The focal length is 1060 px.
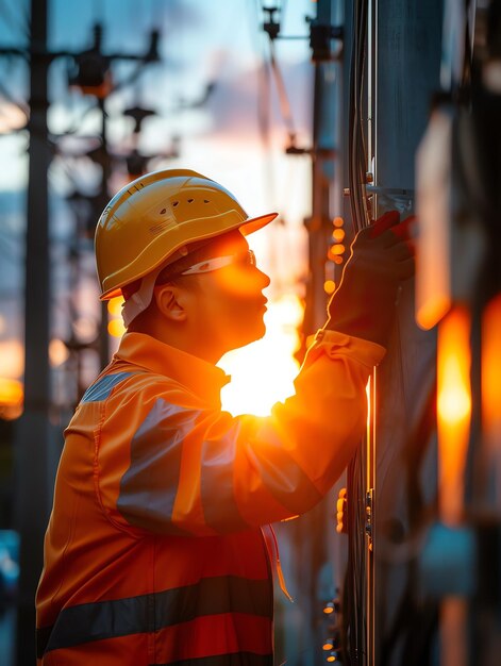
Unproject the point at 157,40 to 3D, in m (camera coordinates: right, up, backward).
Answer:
(-1.14, 3.61, -13.16)

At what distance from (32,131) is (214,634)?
840 cm

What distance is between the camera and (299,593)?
1994 cm

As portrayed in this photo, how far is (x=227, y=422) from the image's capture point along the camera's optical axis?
234cm

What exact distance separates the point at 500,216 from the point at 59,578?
1.75 meters

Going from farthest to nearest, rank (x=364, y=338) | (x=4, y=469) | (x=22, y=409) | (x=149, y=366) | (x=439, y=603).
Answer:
(x=4, y=469) → (x=22, y=409) → (x=149, y=366) → (x=364, y=338) → (x=439, y=603)

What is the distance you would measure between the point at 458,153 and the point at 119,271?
5.62 ft

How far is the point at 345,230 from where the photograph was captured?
3410 mm

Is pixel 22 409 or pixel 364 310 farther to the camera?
pixel 22 409

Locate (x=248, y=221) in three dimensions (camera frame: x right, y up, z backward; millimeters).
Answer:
(-6, 304, -2916)

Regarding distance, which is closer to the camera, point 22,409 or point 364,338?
point 364,338

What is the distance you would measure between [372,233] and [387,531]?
2.09 feet

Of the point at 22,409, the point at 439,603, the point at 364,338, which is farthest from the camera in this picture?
the point at 22,409

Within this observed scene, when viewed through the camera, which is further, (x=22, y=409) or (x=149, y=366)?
(x=22, y=409)

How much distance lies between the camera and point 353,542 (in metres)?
2.85

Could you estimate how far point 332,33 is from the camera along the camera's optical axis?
24.1 feet

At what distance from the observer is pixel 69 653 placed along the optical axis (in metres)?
2.56

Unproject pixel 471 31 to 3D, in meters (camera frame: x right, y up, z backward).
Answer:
(0.35, 0.47, -1.67)

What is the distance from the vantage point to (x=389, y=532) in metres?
2.25

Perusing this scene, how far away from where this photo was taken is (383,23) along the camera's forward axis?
236cm

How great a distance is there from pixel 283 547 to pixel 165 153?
2592cm

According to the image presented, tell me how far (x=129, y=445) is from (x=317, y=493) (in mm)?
443

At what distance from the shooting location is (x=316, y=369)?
226cm
